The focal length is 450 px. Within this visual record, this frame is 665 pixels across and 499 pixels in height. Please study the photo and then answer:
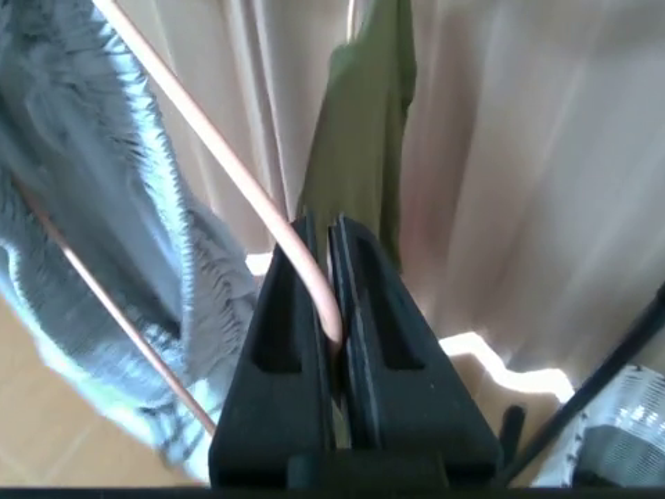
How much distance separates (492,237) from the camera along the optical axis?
791 millimetres

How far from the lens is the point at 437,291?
0.97m

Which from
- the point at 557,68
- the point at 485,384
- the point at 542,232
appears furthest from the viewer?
the point at 485,384

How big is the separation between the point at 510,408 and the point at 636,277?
17.95 inches

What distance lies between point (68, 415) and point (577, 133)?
1295mm

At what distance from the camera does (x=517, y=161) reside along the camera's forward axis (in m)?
0.66

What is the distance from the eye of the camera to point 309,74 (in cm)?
71.8

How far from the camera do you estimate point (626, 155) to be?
0.60m

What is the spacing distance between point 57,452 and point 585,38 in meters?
1.35

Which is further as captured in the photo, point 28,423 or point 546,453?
point 28,423

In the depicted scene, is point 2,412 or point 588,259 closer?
point 588,259

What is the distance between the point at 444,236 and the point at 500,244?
0.09 meters

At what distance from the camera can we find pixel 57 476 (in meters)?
1.05

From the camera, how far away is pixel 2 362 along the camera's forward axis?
1.26 metres

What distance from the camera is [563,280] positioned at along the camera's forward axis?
0.81 meters

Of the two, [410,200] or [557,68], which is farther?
[410,200]

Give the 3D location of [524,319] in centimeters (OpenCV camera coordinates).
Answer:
(37.8, 13.9, 93.3)

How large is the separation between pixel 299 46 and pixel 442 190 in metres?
0.32

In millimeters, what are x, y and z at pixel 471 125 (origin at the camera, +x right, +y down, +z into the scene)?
(189, -170, 638)

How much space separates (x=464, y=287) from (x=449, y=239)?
13.9 cm

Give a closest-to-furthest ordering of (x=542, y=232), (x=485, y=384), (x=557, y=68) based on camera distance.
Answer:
(x=557, y=68), (x=542, y=232), (x=485, y=384)

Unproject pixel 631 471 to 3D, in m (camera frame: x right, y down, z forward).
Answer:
(0.477, 0.358, 0.766)

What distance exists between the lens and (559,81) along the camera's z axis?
55.1 centimetres
